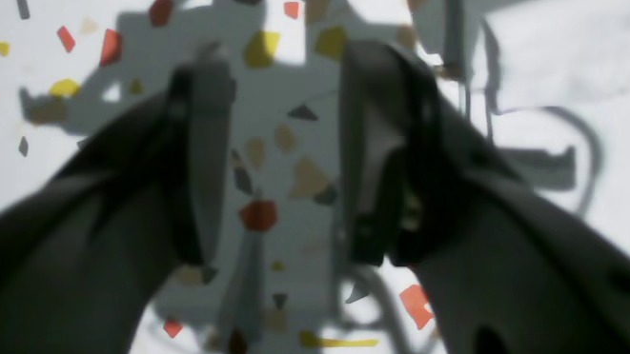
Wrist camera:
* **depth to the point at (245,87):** 7 inches
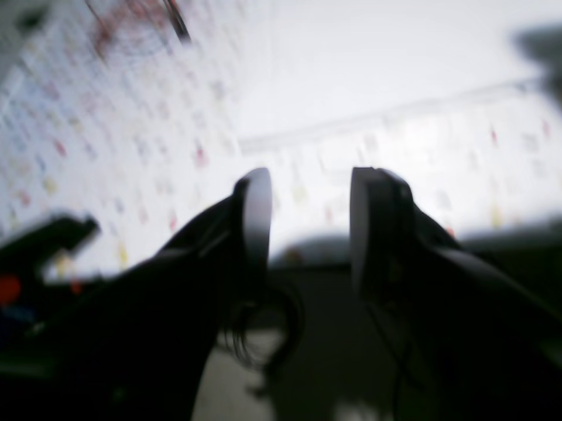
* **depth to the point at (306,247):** 8 inches
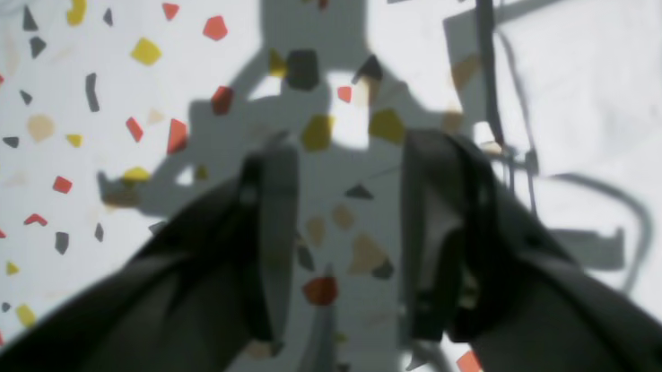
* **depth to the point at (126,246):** 9 inches
